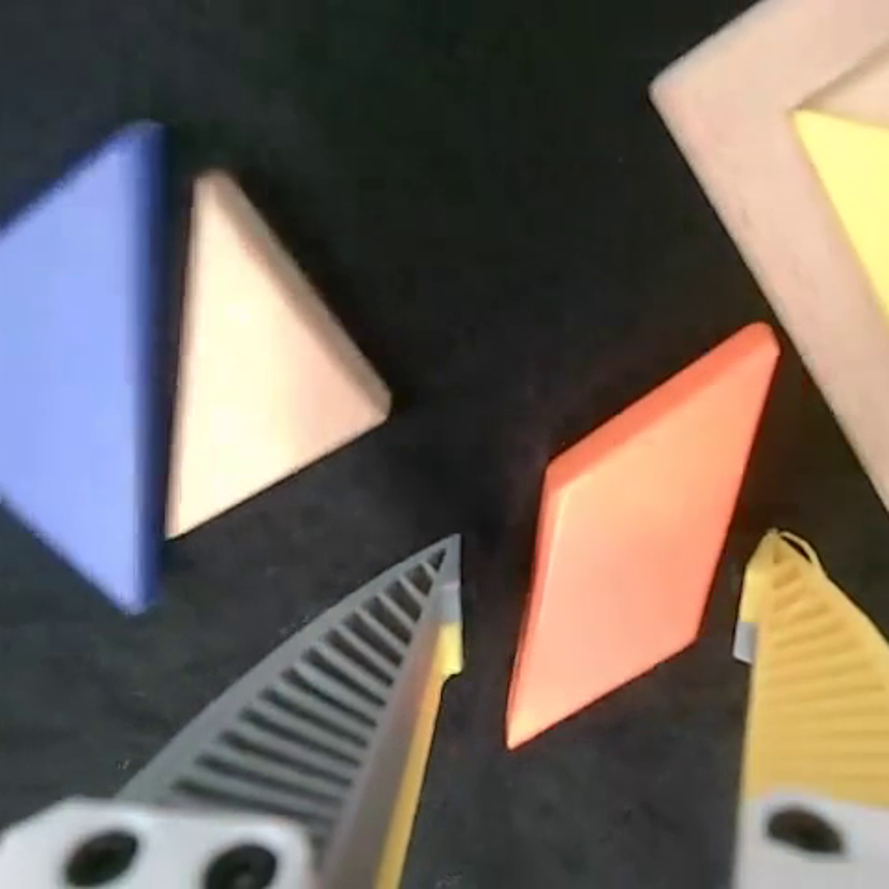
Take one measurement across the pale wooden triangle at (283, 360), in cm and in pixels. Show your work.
Actual size ≈ 2.2 cm
Endpoints: (178, 352), (372, 368)
Apparent size = √((372 − 178)² + (368 − 352)²) = 195 px
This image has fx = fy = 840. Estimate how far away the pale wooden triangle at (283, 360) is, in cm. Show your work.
Distance from the camera = focal length × actual size / apparent size = 840 × 2.2 / 195 = 9.5 cm
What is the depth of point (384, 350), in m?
0.104
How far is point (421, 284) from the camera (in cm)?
10.0
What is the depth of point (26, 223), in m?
0.089
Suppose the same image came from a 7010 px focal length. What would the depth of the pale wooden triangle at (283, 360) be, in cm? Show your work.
Distance from the camera = focal length × actual size / apparent size = 7010 × 2.2 / 195 = 79.1 cm
